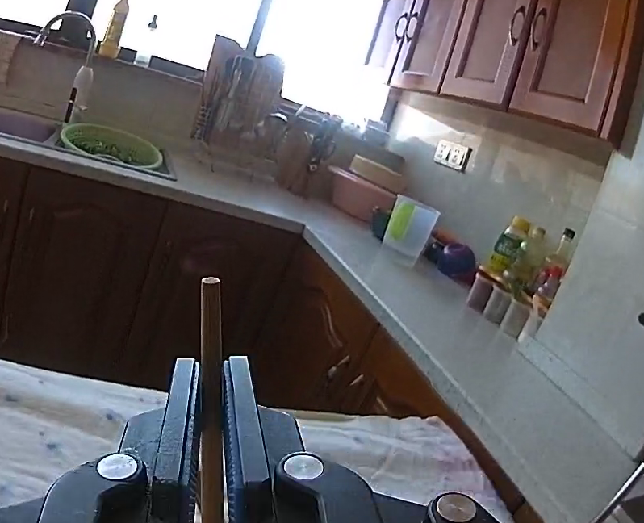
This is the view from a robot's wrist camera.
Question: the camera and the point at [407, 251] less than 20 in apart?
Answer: Nope

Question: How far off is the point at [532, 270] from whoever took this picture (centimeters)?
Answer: 117.9

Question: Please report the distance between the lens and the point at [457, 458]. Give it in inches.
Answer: 23.3

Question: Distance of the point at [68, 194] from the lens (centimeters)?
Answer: 104.1

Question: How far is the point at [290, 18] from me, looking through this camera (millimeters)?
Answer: 1772

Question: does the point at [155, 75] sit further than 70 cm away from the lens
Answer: Yep

